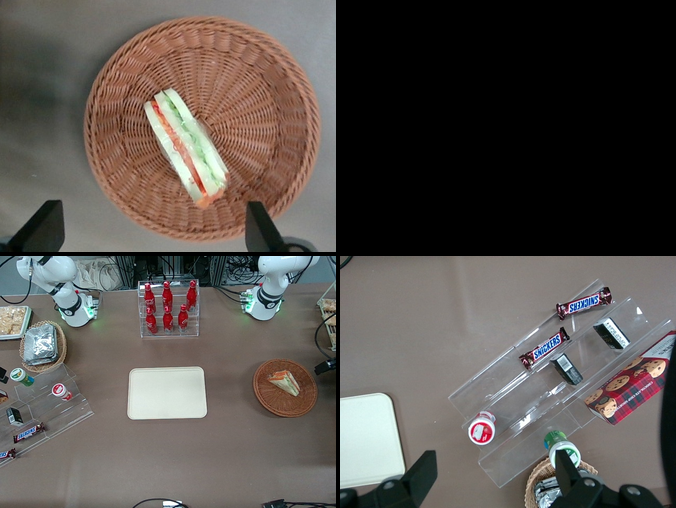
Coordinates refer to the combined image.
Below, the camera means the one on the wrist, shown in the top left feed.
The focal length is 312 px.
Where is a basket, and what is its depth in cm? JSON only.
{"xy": [274, 77], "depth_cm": 39.4}
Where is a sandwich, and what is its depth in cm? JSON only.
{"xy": [186, 146], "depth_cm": 35.6}
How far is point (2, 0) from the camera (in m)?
0.420
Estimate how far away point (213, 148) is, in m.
0.359
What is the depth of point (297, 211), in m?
0.461
